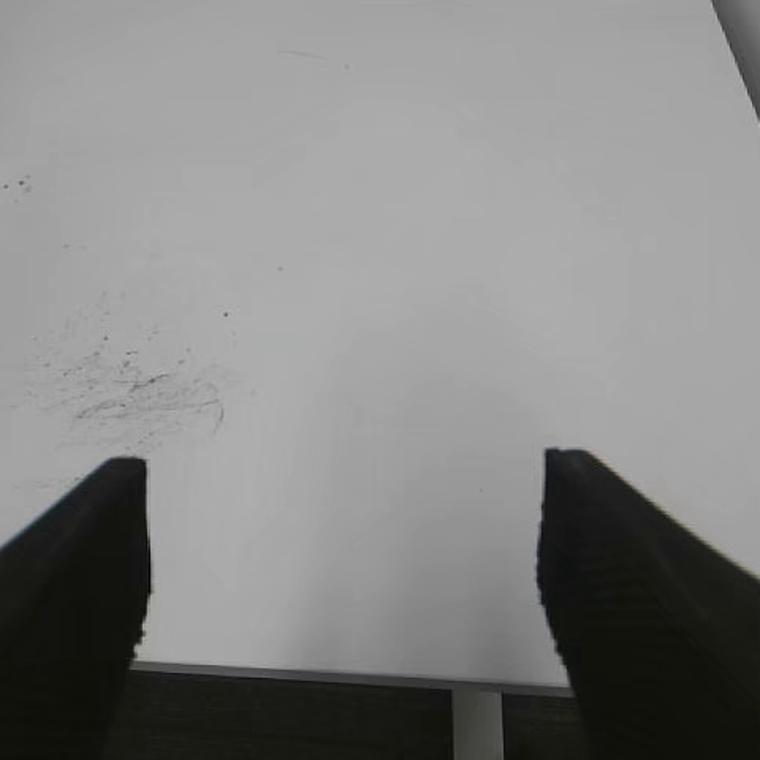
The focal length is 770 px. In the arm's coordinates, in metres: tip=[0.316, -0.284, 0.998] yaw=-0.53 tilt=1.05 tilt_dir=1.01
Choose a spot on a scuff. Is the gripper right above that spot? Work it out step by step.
Scuff: pixel (141, 380)
Where the gripper would land: (308, 752)
Gap right in the image ~ -0.090 m
Gap up in the image ~ 0.173 m
Image right, in the arm's axes = (cos(yaw), sin(yaw)) = (cos(-0.53), sin(-0.53)) = (0.863, -0.506)
Image up, in the arm's axes = (-sin(yaw), cos(yaw)) = (0.506, 0.863)
Move = gap right * image right + gap up * image up = -0.090 * (0.863, -0.506) + 0.173 * (0.506, 0.863) = (0.010, 0.195) m
Goal = tip + move = (0.316, -0.284) + (0.010, 0.195) = (0.326, -0.089) m
Distance to move = sqrt(0.010**2 + 0.195**2) = 0.195 m
Lined up (within 0.02 m)? 0.195 >= 0.02, so no
